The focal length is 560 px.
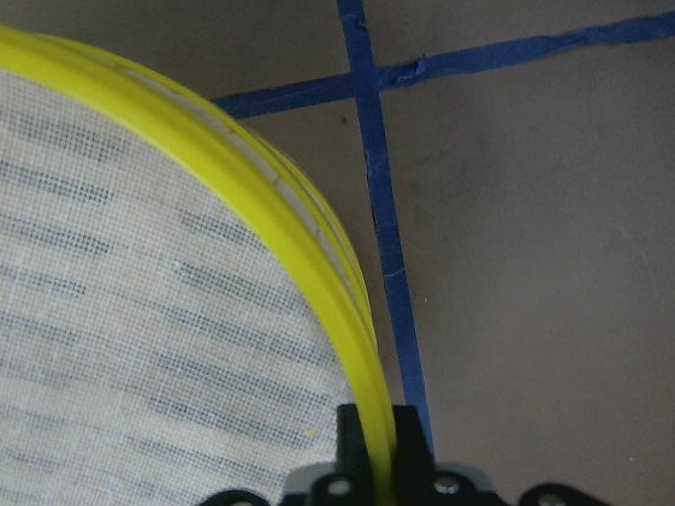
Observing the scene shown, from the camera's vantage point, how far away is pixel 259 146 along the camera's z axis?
0.458 ft

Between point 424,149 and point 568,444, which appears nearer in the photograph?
point 424,149

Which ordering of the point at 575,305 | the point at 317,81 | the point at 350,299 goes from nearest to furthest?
the point at 350,299 < the point at 317,81 < the point at 575,305

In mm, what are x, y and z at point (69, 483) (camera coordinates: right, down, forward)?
(-85, 73, 178)

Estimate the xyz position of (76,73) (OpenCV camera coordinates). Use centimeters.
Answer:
(-5.3, -3.6, 11.1)

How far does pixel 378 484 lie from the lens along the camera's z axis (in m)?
0.133

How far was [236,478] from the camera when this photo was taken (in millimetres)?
172

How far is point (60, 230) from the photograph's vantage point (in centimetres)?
15.0

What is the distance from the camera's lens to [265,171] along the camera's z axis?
0.423 feet

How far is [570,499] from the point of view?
0.348 feet

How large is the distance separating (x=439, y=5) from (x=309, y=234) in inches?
5.59

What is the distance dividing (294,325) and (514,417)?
0.161 metres

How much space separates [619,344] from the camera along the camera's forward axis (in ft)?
0.858

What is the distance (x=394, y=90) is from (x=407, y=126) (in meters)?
0.016

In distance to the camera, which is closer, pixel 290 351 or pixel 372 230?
pixel 290 351

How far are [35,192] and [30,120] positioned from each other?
19 millimetres

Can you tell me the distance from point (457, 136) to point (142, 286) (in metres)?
0.144

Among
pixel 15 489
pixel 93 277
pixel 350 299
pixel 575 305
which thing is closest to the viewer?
pixel 350 299

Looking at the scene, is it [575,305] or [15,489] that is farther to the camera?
[575,305]

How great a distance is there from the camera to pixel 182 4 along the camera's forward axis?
21.9 centimetres

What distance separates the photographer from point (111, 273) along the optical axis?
0.508 feet

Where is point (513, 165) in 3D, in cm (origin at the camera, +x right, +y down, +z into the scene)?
(7.5, -3.8, 23.9)

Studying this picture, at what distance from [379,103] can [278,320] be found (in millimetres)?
115
